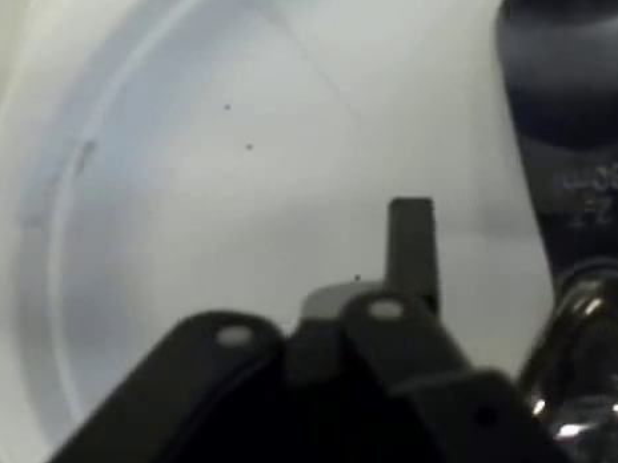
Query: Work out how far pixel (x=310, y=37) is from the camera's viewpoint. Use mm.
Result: Estimated at 175 millimeters.
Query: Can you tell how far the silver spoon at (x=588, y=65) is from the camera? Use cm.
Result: 16.9 centimeters.
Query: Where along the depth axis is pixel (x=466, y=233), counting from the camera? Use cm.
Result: Maybe 19.3 centimeters.
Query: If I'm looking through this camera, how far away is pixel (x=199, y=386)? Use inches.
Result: That's 4.3 inches.
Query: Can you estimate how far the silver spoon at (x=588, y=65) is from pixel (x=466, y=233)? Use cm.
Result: ~4.3 centimeters
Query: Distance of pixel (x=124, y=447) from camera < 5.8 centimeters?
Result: no
